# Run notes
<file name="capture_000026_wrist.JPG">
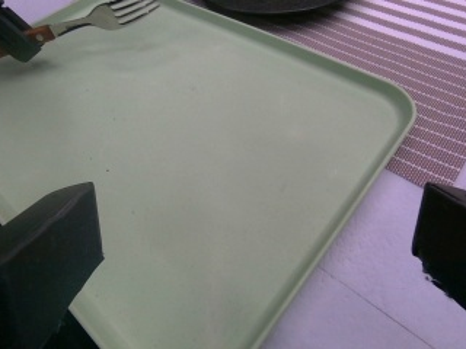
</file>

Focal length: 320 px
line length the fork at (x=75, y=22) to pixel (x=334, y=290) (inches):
12.8
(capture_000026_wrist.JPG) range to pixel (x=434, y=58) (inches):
11.3
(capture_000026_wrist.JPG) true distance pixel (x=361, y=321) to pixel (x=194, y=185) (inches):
5.2
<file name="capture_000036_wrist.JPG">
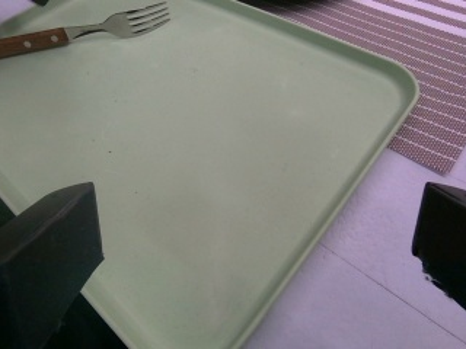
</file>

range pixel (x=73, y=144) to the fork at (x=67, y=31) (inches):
5.8
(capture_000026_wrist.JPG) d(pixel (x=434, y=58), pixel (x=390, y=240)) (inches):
7.5
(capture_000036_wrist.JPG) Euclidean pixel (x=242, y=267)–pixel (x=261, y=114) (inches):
4.7
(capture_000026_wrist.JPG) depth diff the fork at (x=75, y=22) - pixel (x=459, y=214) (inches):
8.9
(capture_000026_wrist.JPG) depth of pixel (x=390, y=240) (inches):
7.7
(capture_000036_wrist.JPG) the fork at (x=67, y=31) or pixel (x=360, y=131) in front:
pixel (x=360, y=131)
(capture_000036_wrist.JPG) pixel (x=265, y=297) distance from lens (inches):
6.8
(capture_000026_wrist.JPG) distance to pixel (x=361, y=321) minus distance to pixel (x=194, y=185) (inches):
-2.1
